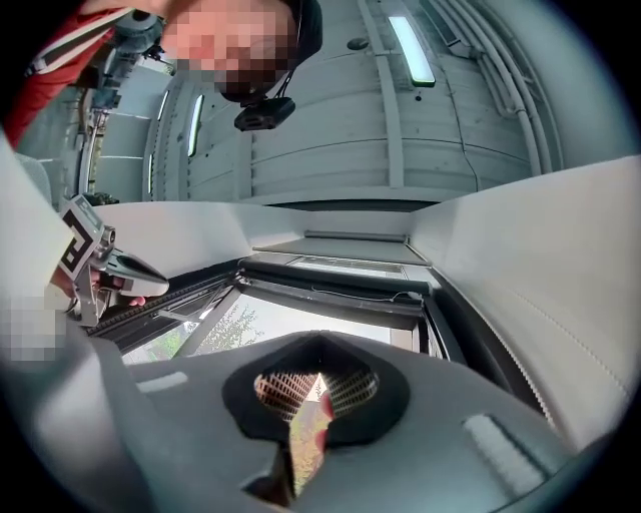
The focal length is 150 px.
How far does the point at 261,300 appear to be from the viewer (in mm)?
553

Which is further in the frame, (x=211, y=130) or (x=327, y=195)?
(x=211, y=130)

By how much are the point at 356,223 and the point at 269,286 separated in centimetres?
78.0

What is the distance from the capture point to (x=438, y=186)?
100.9cm

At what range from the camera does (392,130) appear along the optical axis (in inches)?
36.28

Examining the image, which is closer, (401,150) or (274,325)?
(274,325)

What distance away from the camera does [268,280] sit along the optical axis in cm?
52.3

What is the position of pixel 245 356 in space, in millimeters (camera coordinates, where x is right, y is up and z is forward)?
(-37, -51, 66)

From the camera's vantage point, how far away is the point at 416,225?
2.453 feet

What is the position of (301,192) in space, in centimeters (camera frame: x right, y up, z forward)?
(-14.6, 57.2, 130.0)

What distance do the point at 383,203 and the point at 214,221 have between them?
1093 millimetres

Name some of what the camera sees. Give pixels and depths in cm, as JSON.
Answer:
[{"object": "dark bar", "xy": [336, 283], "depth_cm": 44.5}]

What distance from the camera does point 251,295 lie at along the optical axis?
0.573 m

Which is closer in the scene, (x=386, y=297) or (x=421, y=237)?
(x=386, y=297)

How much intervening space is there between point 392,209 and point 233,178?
2037 millimetres

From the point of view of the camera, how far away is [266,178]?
167.7 cm

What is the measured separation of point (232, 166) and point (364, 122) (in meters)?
1.771

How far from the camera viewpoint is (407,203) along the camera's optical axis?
101.4 cm
